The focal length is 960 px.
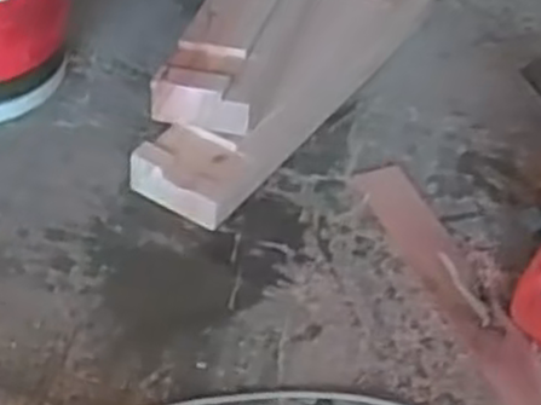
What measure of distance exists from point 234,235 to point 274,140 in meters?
0.137

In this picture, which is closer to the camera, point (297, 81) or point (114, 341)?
point (114, 341)

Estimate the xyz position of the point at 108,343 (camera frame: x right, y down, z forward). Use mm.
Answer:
(-153, 134, 892)

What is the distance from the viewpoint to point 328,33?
121.5 cm

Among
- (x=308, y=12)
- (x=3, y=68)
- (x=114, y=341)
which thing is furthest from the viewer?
(x=308, y=12)

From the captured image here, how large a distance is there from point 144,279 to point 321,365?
19.4 centimetres

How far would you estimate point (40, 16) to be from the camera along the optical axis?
1052 millimetres

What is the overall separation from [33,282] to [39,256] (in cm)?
3.6

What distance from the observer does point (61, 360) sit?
34.40 inches

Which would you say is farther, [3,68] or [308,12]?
[308,12]

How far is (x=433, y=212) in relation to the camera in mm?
1085

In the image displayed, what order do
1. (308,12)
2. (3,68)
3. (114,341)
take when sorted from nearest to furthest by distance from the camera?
1. (114,341)
2. (3,68)
3. (308,12)

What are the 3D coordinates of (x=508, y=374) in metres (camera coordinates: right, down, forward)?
(0.218, 0.160, 0.924)

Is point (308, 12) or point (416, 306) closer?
point (416, 306)

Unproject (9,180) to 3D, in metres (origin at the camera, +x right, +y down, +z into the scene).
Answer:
(-0.293, -0.025, 1.050)

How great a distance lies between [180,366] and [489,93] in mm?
591

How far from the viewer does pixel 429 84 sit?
1.250 meters

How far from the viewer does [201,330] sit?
91.9 centimetres

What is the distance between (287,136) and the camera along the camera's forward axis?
1121 mm

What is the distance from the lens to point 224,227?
1028 millimetres

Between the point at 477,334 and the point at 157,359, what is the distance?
309 mm

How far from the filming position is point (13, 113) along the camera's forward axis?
112.9cm
